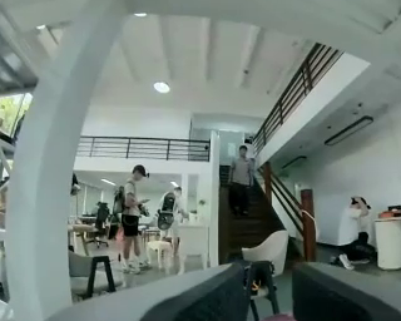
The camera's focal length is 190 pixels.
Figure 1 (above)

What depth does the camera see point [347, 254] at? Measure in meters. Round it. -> about 2.0 meters
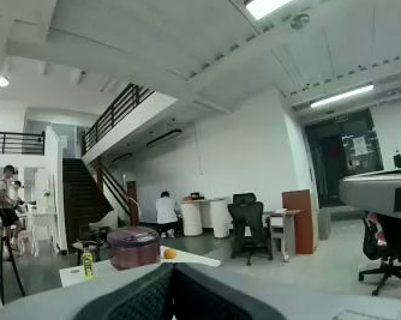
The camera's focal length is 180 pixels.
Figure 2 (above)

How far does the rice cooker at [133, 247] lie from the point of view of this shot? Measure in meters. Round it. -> about 0.8 meters
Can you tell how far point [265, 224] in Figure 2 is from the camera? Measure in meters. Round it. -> about 2.7 meters
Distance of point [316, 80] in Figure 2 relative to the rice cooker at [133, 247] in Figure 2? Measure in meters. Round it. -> about 3.8 meters
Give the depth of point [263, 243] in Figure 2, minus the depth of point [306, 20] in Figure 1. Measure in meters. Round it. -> 1.5 meters
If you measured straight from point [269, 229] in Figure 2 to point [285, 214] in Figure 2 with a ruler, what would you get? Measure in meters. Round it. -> about 0.4 meters
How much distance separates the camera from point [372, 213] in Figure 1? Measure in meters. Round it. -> about 2.2 meters
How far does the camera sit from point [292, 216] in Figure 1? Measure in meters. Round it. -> about 3.1 meters
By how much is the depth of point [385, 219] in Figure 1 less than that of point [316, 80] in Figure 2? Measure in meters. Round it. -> 1.4 meters
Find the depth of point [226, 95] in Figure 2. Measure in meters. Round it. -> about 3.3 meters
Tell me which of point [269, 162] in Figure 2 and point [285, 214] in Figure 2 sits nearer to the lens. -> point [285, 214] in Figure 2
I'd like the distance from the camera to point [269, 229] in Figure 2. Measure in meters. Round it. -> about 2.7 meters
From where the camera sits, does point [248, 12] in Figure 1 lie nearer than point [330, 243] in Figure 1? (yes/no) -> yes
